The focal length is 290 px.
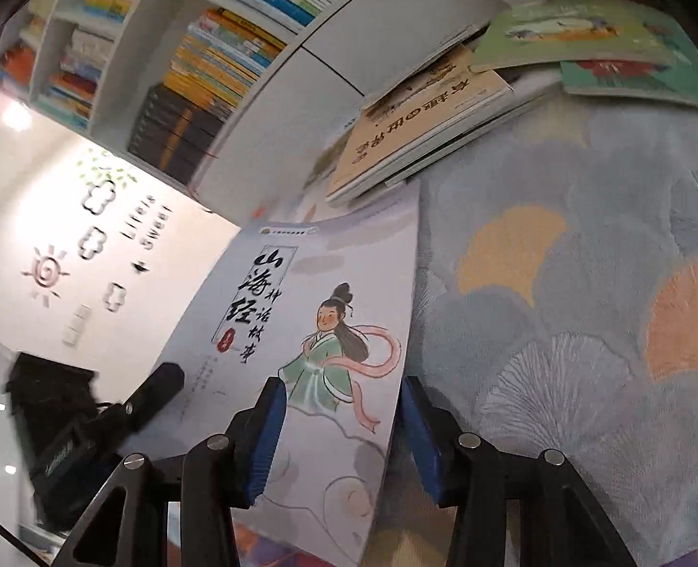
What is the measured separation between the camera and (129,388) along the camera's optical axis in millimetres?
1184

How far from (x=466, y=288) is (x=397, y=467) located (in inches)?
3.34

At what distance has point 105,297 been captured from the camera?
1261 millimetres

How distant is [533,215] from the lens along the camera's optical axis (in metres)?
0.116

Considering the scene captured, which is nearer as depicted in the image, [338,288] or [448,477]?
[448,477]

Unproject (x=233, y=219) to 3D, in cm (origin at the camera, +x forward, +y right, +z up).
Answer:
(77.7, -32.3, 18.5)

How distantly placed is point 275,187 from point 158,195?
1714 millimetres

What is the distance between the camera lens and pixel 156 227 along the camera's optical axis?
65.82 inches

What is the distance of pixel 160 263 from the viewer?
1.607 m

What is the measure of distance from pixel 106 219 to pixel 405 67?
1918mm

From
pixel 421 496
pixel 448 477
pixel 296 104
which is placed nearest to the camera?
pixel 448 477

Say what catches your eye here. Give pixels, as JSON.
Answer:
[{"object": "illustrated book", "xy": [318, 316]}]

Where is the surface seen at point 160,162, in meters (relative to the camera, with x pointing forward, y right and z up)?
(0.621, -0.494, 0.336)

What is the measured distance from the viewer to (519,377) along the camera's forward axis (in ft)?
0.294

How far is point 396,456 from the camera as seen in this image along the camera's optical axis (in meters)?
0.109

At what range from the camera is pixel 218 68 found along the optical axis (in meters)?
0.475

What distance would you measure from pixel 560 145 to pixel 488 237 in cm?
7.2

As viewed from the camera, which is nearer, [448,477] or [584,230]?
[448,477]
